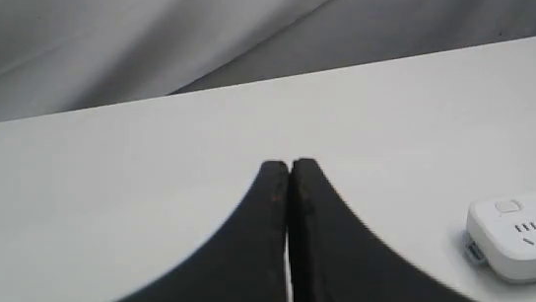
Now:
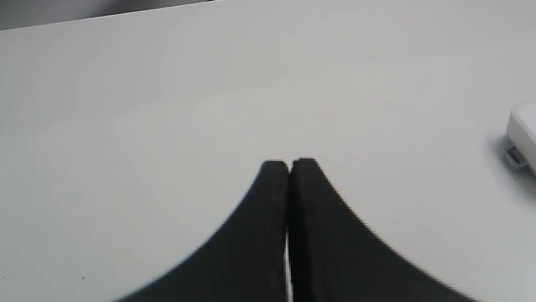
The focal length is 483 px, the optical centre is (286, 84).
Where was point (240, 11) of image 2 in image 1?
[217, 103]
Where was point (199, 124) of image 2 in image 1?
[177, 222]
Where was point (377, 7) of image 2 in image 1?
[346, 100]
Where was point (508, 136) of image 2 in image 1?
[468, 232]
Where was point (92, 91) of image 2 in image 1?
[70, 188]
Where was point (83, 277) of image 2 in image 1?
out of view
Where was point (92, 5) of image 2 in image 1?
[70, 93]
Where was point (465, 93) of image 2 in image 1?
[428, 187]
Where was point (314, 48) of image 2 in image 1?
[288, 141]
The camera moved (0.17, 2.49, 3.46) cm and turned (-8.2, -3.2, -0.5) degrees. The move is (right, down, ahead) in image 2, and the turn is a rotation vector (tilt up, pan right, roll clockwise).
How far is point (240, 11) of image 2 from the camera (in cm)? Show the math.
In image 1: (217, 103)
Lens distortion: small
With the camera's turn undone = (217, 103) rotated by (8.2, 3.2, 0.5) degrees = (244, 33)
Disparity in y = 33 - 11 = 22 px
Pixels from centre = 33 - 84 = -51 px
Depth = (focal length * move down - pixels from centre * move ahead) / disparity = (483 * 2.49 - (-51) * 3.46) / 22 = (1202.67 - (-176.46)) / 22 = 1379.13 / 22 = 62.7 cm
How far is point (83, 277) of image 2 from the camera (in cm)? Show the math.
In image 1: out of view, so can't triangulate
Depth by eye: about 32.1 cm
